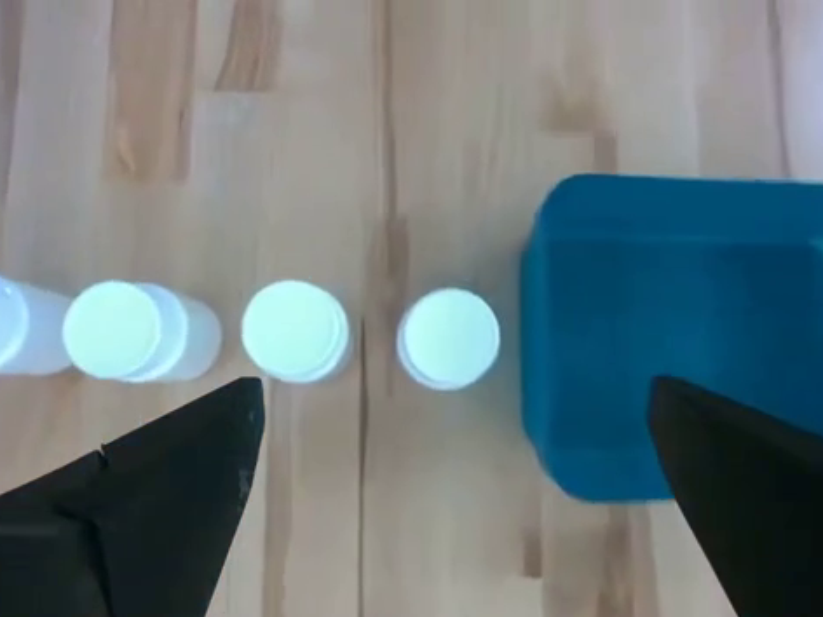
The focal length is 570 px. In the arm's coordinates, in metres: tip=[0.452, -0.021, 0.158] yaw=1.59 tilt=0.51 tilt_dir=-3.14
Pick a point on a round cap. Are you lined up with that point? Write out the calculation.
Round cap: pixel (448, 337)
Going straight down, the gripper lands at: (435, 399)
Offset right in the picture ≈ 0.002 m
Offset up in the picture ≈ 0.023 m
Picture right, in the arm's axes = (cos(yaw), sin(yaw)) = (cos(1.59), sin(1.59)) = (-0.019, 1.000)
Picture up, in the arm's axes = (-sin(yaw), cos(yaw)) = (-1.000, -0.019)
Move = offset right × picture right + offset up × picture up = 0.002 × (-0.019, 1.000) + 0.023 × (-1.000, -0.019) = (-0.023, 0.002) m
Target = tip + move = (0.452, -0.021) + (-0.023, 0.002) = (0.429, -0.019) m
Distance to move = √((-0.023)² + 0.002²) = 0.023 m
Lined up (within 0.02 m)? 0.023 ≥ 0.02, so no
